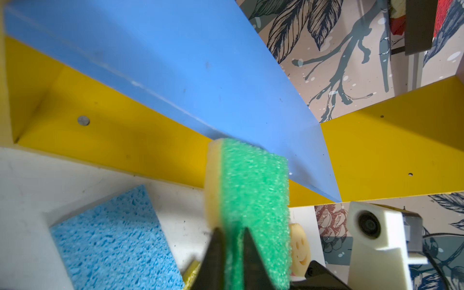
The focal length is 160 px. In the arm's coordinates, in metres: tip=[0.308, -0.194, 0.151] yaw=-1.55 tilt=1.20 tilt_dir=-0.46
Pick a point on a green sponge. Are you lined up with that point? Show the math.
Green sponge: at (247, 199)
Spot straight below the gripper: (229, 235)
Gap right in the picture ≈ 0.005 m
Gap up in the picture ≈ 0.018 m
Picture right, in the arm's axes = (cos(yaw), sin(yaw)) = (cos(-1.55), sin(-1.55)) = (0.021, -1.000)
Picture up, in the arm's axes = (-sin(yaw), cos(yaw)) = (1.000, 0.021)
Move = gap right · picture right + gap up · picture up = 0.005 · (0.021, -1.000) + 0.018 · (1.000, 0.021) = (0.018, -0.005) m
Goal = tip + move = (0.308, -0.194) + (0.018, -0.005) = (0.326, -0.199) m
Distance to move = √(0.018² + (-0.005)²) = 0.019 m
Lined up (within 0.02 m)? 0.019 < 0.02, so yes
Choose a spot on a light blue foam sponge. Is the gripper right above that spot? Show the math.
Light blue foam sponge: at (115, 252)
Spot straight below the gripper: (229, 235)
Gap right in the picture ≈ -0.014 m
Gap up in the picture ≈ -0.011 m
Picture right, in the arm's axes = (cos(yaw), sin(yaw)) = (cos(-1.55), sin(-1.55)) = (0.021, -1.000)
Picture up, in the arm's axes = (-sin(yaw), cos(yaw)) = (1.000, 0.021)
Move = gap right · picture right + gap up · picture up = -0.014 · (0.021, -1.000) + (-0.011) · (1.000, 0.021) = (-0.011, 0.014) m
Goal = tip + move = (0.308, -0.194) + (-0.011, 0.014) = (0.297, -0.180) m
Distance to move = √((-0.011)² + 0.014²) = 0.018 m
Lined up (within 0.02 m)? 0.018 < 0.02, so yes
